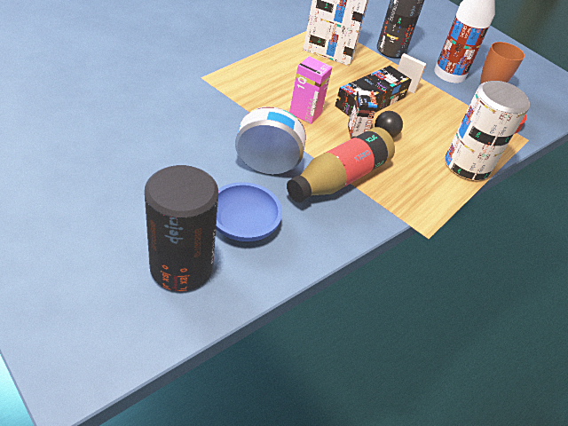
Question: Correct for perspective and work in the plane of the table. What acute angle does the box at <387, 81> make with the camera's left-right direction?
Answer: 42 degrees.

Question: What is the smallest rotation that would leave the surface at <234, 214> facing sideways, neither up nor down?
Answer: 90 degrees.

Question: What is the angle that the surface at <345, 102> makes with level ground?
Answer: 90 degrees.

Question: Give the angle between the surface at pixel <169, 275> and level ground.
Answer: 90 degrees.

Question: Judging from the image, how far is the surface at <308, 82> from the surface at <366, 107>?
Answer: 8.5 centimeters.

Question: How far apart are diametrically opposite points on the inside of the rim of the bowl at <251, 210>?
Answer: 7.5 centimeters.

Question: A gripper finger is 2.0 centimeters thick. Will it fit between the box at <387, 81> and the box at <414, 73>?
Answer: No.

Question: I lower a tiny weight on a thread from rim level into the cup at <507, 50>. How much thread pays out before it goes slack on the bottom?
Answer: 6.8 centimeters.

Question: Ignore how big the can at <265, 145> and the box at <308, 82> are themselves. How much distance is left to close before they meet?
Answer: 8.8 centimeters.

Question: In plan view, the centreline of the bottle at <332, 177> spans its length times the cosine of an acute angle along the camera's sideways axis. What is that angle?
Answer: 42 degrees.

